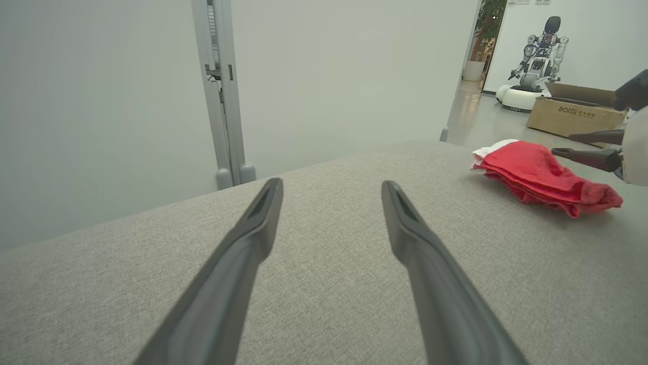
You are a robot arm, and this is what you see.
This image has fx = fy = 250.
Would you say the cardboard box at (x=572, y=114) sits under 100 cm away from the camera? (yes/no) no
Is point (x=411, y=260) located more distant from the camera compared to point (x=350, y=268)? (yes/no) no
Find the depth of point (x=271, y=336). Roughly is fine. 17 cm
